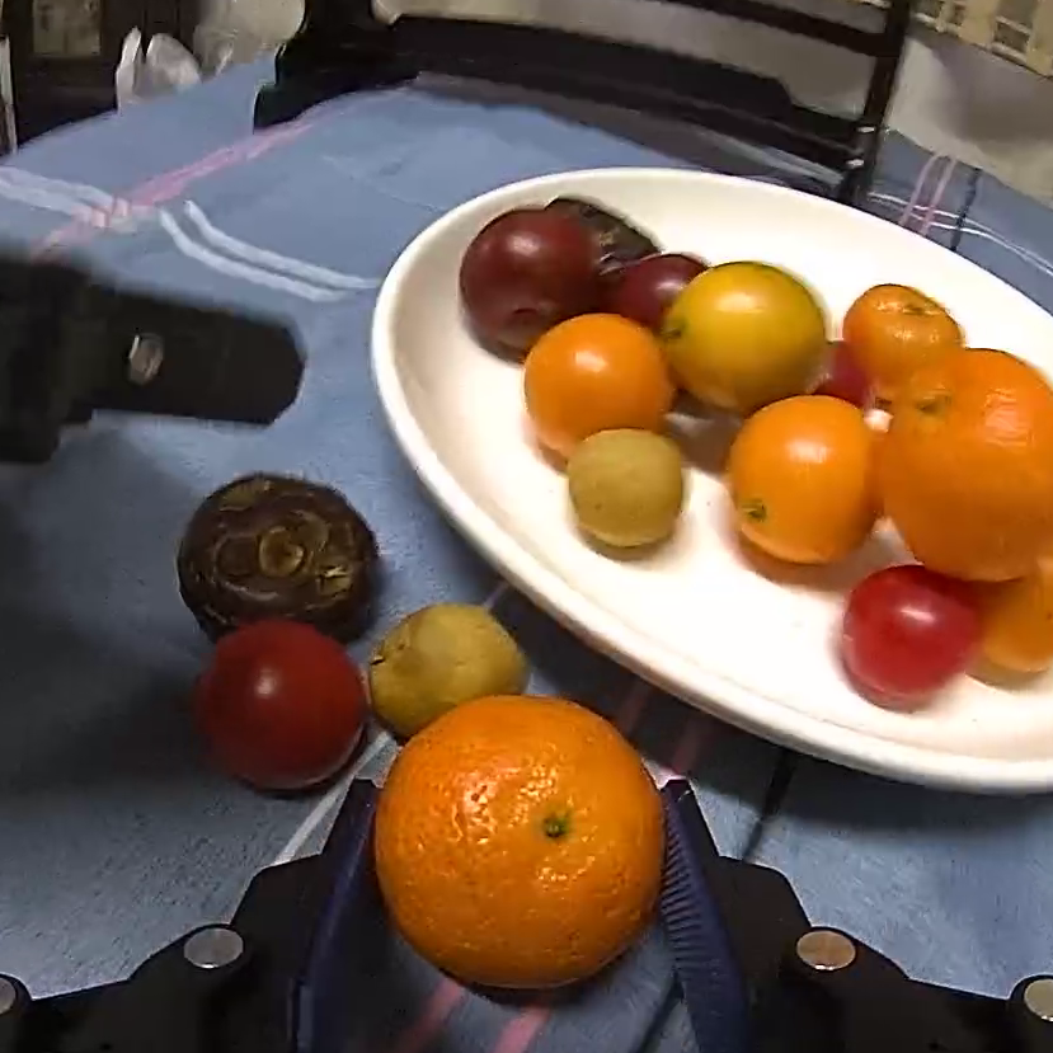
<question>How wide is the orange at column 515, row 813 where the fingers would close on it (cm)?</question>
<answer>4.2</answer>
<question>Does the red tomato at column 281, row 692 measure less than 5 centimeters from side to side? Answer yes or no.</question>
<answer>Yes</answer>
<question>Using depth, how far is the fruit-filled plate at column 747, row 635 from the orange at column 515, row 813 (cm)?</question>
<answer>8.0</answer>
